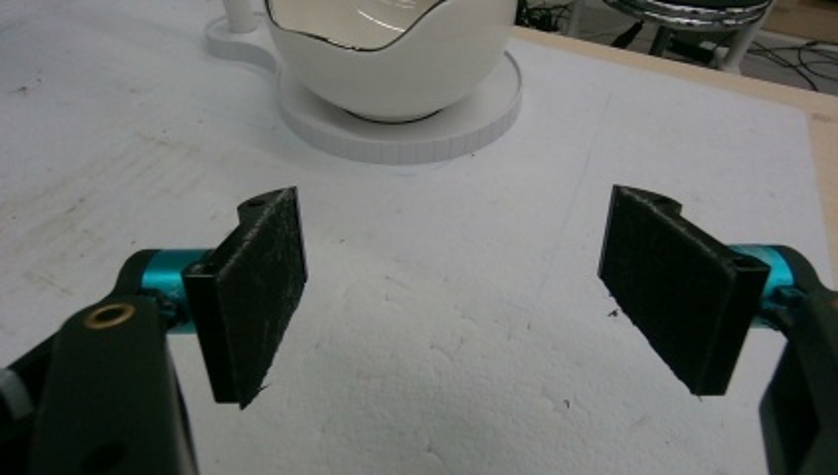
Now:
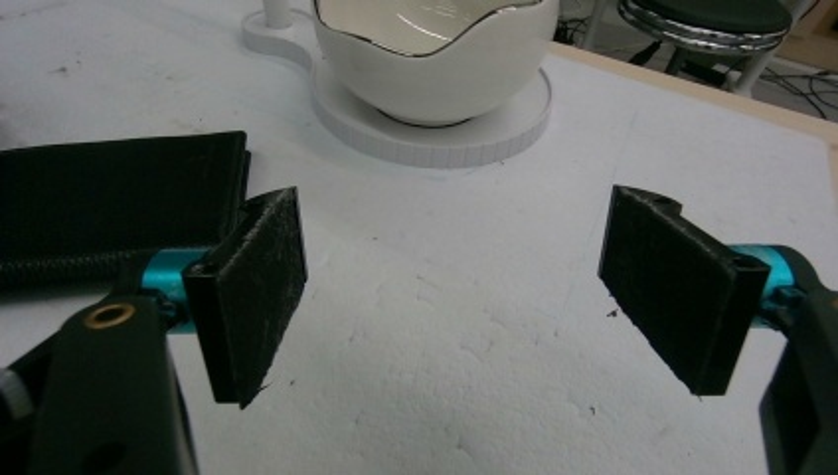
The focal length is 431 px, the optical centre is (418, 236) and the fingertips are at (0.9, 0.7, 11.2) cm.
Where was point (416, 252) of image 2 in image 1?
[383, 252]
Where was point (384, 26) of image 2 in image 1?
[342, 23]
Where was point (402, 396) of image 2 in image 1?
[369, 402]
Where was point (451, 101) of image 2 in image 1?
[415, 95]
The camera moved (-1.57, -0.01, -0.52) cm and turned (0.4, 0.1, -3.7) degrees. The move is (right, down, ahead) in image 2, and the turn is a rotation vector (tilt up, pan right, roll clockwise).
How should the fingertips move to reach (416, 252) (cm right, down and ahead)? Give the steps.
Match in image 1: (383, 252)
Lens distortion: small
Without the rotation = (383, 252) rotated by (-0.4, -0.1, 3.7) degrees = (381, 253)
Parallax in x = 381 - 416 = -35 px
Pixels from centre = 381 - 418 = -37 px
Depth = (focal length * move right - pixels from centre * move ahead) / parallax = (431 * (-1.57) - (-37) * (-0.52)) / (-35) = (-676.67 - 19.24) / (-35) = -695.91 / (-35) = 19.9 cm
Right of the camera = (x - centre x) * depth / focal length = (416 - 418) * 19.9 / 431 = -0.1 cm
Down from the camera = (y - centre y) * depth / focal length = (252 - 236) * 19.9 / 431 = 0.7 cm
From the fingertips = (right, down, depth) - fingertips = (-0.1, 0.7, 19.9) - (0.9, 0.7, 11.2) = (-1.0, 0.0, 8.7) cm
Would the fingertips close on that exact spot? no
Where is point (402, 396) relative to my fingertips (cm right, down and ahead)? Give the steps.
Match in image 1: (369, 402)
Lens distortion: small
Without the rotation = (369, 402) rotated by (-0.4, -0.1, 3.7) degrees = (357, 402)
Parallax in x = 357 - 402 = -45 px
Pixels from centre = 357 - 418 = -61 px
Depth = (focal length * move right - pixels from centre * move ahead) / parallax = (431 * (-1.57) - (-61) * (-0.52)) / (-45) = (-676.67 - 31.72) / (-45) = -708.39 / (-45) = 15.7 cm
Right of the camera = (x - centre x) * depth / focal length = (402 - 418) * 15.7 / 431 = -0.6 cm
Down from the camera = (y - centre y) * depth / focal length = (396 - 236) * 15.7 / 431 = 5.8 cm
From the fingertips = (right, down, depth) - fingertips = (-0.6, 5.8, 15.7) - (0.9, 0.7, 11.2) = (-1.5, 5.1, 4.5) cm
Would the fingertips close on that exact spot? no
